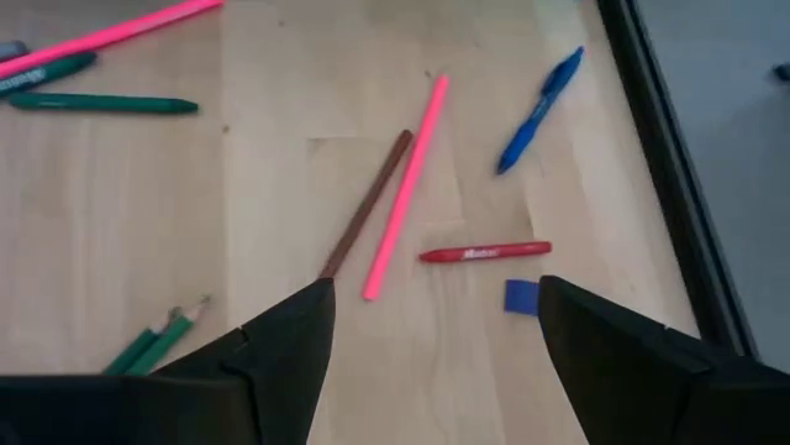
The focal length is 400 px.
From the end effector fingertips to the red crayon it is 14cm.
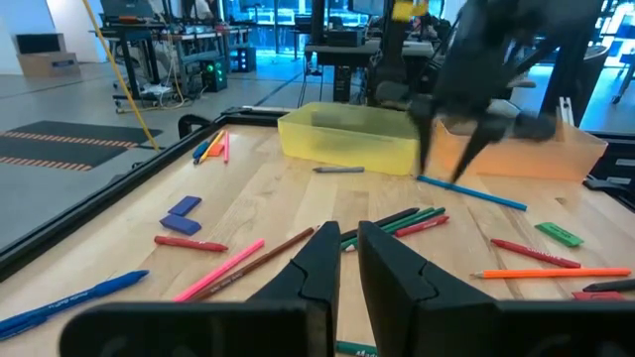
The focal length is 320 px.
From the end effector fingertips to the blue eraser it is 37cm.
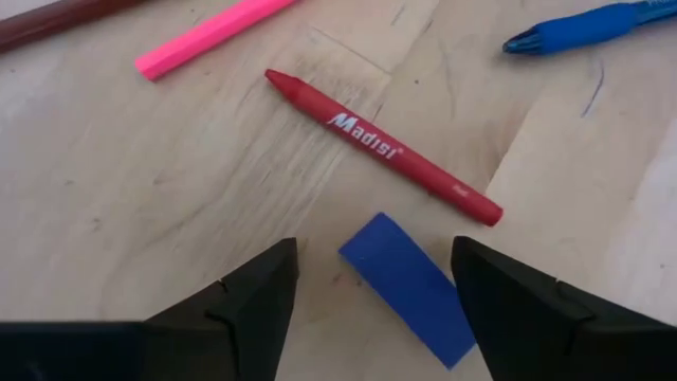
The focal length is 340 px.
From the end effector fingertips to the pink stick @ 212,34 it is 8cm.
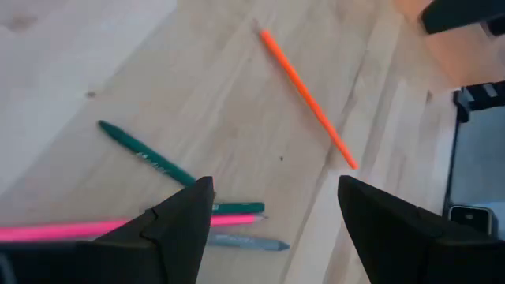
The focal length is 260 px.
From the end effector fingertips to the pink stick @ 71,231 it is 12cm.
